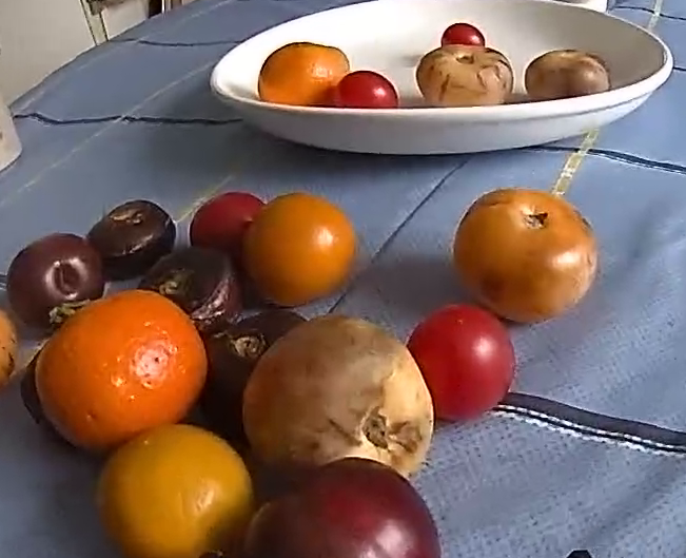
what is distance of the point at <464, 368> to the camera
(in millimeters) That's 164 mm.
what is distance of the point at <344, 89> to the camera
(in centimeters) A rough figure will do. The point at <344, 89> sits about 31 cm away.
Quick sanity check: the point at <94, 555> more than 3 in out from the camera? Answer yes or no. yes
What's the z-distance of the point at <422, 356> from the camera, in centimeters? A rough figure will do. Roughly 17 cm.
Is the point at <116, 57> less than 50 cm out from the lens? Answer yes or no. no
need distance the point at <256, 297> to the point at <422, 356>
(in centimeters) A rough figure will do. Estimated: 9 cm.
